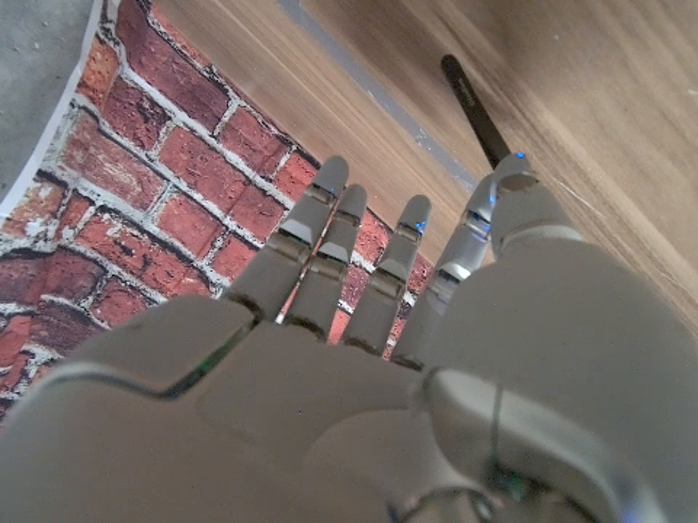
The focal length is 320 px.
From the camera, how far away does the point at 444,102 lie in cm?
17.8

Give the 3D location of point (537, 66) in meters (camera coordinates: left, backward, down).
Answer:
(-0.074, -0.123, -0.071)

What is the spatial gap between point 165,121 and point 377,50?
0.392 m

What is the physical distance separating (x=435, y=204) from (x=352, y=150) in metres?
0.103

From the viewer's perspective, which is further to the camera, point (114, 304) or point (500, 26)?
point (114, 304)

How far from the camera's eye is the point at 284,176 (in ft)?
1.624

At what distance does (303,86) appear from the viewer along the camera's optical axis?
29.9 cm

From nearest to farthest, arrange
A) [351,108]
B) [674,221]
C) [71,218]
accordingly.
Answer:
1. [674,221]
2. [351,108]
3. [71,218]

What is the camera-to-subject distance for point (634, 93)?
10.4 cm

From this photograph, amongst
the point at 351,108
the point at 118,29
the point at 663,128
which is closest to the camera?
the point at 663,128

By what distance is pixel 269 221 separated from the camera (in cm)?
49.1

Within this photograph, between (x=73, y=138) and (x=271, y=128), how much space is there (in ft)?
0.738

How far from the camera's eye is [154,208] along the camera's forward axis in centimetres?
47.9

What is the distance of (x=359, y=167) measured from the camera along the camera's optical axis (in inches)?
14.34

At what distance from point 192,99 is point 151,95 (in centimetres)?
4.8

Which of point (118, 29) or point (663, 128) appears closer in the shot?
point (663, 128)

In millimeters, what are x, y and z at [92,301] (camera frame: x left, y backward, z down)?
(350, -479, 52)

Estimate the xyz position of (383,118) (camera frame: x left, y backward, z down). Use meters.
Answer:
(-0.027, -0.241, -0.098)

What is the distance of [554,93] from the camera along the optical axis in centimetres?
12.5

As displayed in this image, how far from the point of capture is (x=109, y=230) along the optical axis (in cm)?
47.4

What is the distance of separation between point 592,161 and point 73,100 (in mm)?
447

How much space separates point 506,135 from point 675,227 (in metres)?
0.084

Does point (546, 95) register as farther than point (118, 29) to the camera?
No
